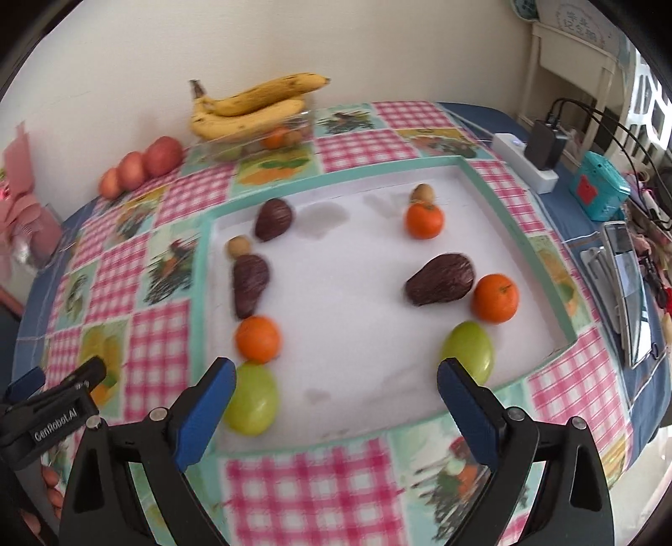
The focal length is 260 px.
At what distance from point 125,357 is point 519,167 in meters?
0.55

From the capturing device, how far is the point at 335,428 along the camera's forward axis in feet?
0.52

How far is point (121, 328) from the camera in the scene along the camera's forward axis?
0.712 ft

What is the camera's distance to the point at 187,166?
36.7 cm

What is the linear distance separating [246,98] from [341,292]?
0.32 m

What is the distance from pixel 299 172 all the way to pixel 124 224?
30.1cm

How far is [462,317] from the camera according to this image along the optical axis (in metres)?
0.18

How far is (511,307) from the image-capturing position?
0.16m

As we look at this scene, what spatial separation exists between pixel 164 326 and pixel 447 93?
63.2 cm

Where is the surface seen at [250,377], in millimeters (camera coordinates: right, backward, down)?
(-53, -151, 56)

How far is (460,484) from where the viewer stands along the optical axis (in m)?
0.12

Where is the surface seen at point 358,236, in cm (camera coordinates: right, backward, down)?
(2.1, -23.3, -4.8)

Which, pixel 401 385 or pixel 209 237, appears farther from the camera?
pixel 209 237

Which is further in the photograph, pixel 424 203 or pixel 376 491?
pixel 424 203

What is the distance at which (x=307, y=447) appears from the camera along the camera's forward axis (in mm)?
150

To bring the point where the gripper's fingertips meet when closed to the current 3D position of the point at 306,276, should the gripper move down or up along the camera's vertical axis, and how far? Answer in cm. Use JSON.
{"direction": "up", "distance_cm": 4.7}

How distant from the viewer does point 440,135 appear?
0.33m

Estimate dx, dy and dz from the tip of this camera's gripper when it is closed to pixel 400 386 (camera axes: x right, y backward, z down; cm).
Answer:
(4.5, -3.8, 3.2)

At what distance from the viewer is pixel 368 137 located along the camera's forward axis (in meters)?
0.33

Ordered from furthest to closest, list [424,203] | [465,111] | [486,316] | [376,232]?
[465,111] > [376,232] > [424,203] > [486,316]

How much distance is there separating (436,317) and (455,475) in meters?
0.12

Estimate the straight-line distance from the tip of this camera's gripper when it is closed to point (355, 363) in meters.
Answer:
0.05

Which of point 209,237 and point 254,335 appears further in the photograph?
point 209,237

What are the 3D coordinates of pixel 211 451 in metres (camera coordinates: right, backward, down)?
(-0.096, -0.154, 0.126)

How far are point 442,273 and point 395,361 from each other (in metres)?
0.07

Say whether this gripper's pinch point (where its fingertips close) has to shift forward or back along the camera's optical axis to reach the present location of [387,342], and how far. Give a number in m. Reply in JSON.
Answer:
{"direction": "forward", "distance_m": 0.054}

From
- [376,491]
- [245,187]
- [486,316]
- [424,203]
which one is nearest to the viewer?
[376,491]
